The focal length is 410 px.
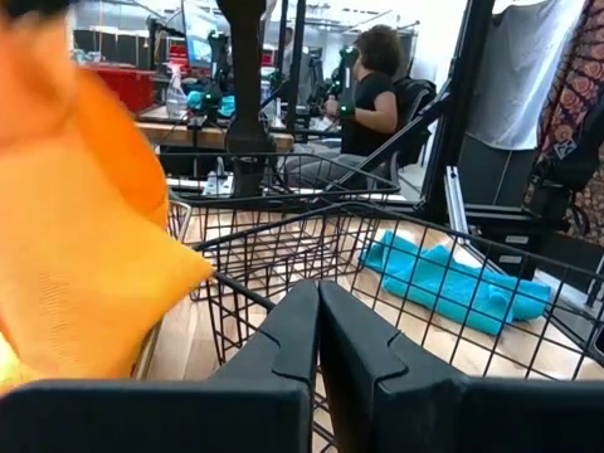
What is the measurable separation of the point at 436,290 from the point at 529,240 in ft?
1.54

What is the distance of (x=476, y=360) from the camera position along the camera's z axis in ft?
1.33

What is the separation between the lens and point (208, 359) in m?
0.36

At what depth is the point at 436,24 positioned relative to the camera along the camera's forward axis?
11.939 ft

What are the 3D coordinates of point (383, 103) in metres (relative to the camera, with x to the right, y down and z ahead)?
(0.401, -0.610, 2.047)

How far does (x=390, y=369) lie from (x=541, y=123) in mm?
3181

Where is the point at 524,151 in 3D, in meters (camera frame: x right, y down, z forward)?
(1.628, -0.550, 3.055)

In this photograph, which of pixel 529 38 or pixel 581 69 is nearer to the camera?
pixel 581 69

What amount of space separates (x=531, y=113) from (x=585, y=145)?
257.2cm

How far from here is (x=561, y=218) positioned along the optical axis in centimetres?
86.2

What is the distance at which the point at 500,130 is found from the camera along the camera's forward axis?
326.8 centimetres

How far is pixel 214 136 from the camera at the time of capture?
66.08 inches

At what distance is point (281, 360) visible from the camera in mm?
63

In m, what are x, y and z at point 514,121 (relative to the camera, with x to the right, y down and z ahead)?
(1.601, -0.795, 3.145)

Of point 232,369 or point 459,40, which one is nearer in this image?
point 232,369

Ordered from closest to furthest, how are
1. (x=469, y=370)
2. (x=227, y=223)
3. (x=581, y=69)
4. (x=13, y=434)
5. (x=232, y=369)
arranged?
(x=13, y=434) < (x=232, y=369) < (x=469, y=370) < (x=227, y=223) < (x=581, y=69)

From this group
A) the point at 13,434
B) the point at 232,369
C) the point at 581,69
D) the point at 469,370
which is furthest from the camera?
the point at 581,69

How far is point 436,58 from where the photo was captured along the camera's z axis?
368.9 centimetres

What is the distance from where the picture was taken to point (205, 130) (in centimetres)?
167.3

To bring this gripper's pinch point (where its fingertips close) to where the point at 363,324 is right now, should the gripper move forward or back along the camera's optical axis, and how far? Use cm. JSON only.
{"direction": "back", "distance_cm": 3.2}

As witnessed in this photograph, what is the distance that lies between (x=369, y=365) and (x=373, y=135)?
2138mm

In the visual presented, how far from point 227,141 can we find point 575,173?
67.2 cm

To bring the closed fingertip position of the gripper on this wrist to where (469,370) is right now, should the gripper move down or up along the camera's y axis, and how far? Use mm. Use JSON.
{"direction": "down", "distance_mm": 118}

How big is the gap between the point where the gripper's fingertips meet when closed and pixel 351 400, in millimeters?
38

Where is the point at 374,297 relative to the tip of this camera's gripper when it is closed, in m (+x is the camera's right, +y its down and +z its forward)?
(0.080, 0.065, 0.378)

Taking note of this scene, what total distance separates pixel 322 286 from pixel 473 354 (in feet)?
1.24

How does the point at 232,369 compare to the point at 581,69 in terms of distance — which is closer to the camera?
the point at 232,369
